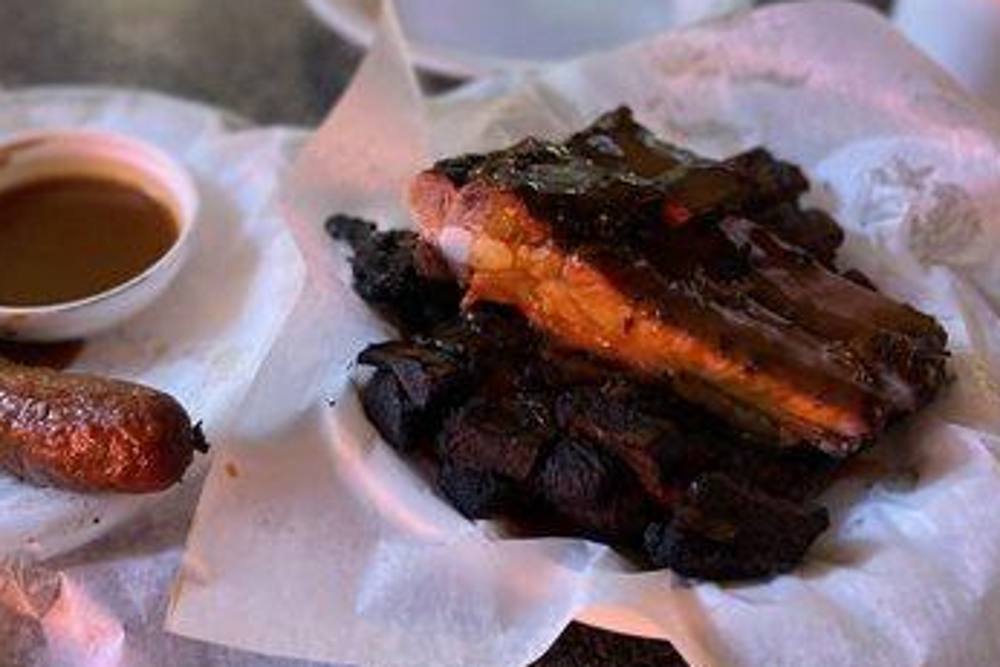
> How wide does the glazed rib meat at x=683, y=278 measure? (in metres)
About 0.059 metres across.
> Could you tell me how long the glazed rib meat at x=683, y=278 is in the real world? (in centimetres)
Maybe 12.9 centimetres.
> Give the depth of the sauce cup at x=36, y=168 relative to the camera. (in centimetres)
Around 54.1 centimetres.
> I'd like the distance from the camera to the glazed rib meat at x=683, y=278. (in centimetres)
The camera is 44.4 centimetres from the glazed rib meat at x=683, y=278.
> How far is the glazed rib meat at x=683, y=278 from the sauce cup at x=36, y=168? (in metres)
That's roughly 0.197 metres.
